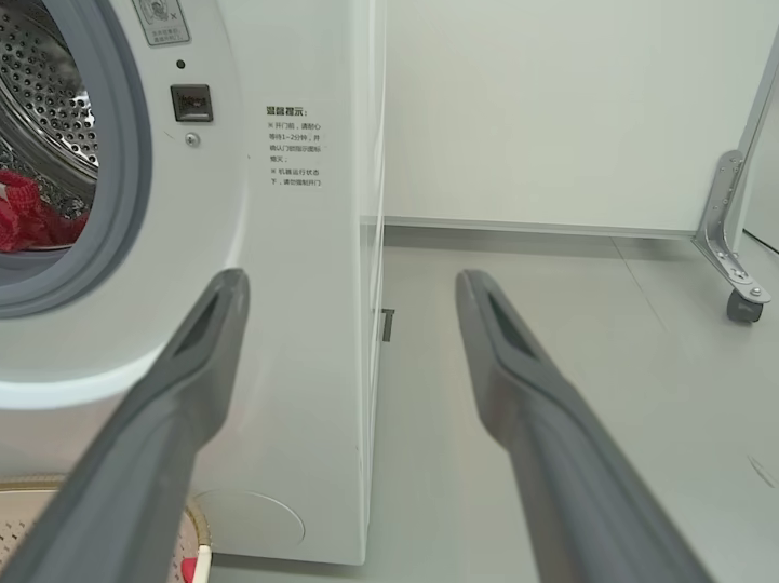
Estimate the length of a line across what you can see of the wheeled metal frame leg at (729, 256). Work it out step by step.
True size ≈ 23.3 cm
Opposite edges: (715, 173), (741, 321)
Size in the image = √((741 − 715)² + (321 − 173)²) = 150 px
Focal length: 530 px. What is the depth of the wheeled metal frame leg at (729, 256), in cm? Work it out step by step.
Distance from the camera = focal length × true size ÷ size in the image = 530 × 23.3 ÷ 150 = 82.3 cm
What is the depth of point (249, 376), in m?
0.351
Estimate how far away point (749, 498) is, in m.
0.529
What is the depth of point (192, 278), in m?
0.335
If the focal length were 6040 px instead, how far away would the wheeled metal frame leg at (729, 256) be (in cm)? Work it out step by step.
Distance from the camera = focal length × true size ÷ size in the image = 6040 × 23.3 ÷ 150 = 938.2 cm
